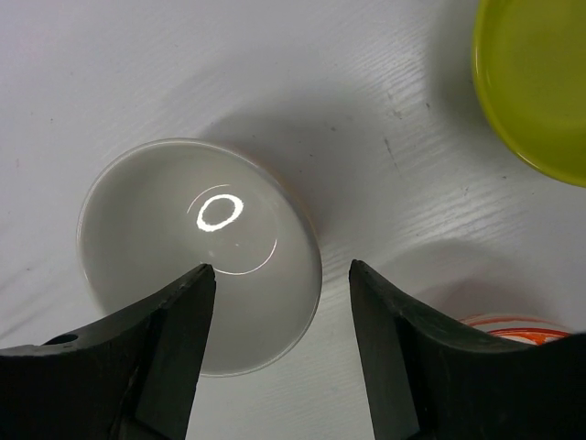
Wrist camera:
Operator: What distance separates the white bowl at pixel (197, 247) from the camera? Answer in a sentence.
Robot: The white bowl at pixel (197, 247) is at a depth of 207 mm.
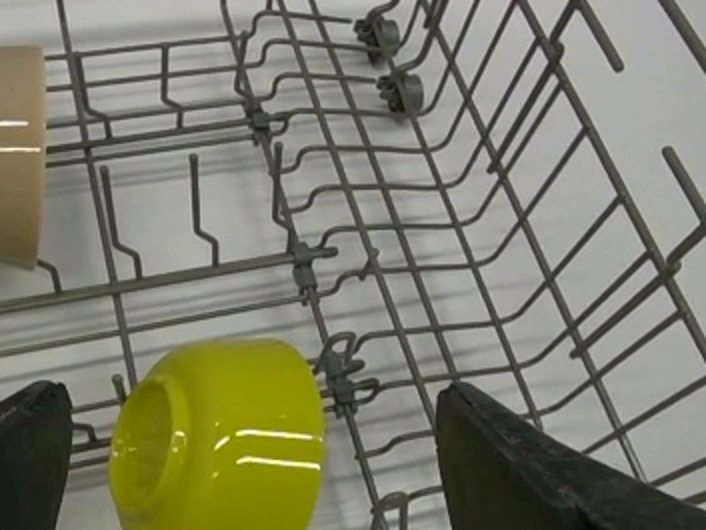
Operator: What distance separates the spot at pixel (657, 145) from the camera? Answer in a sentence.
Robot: The spot at pixel (657, 145) is at a depth of 599 mm.
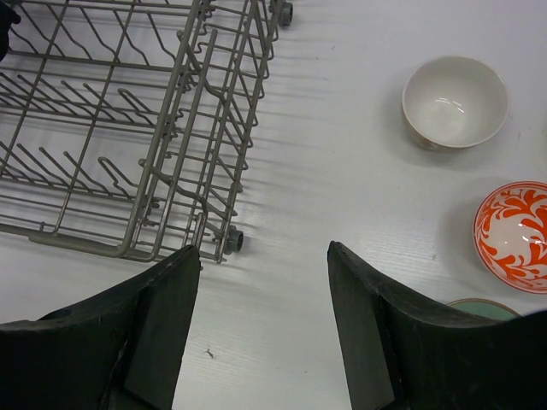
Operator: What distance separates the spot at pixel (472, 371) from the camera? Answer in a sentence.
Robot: The spot at pixel (472, 371) is at a depth of 47 mm.
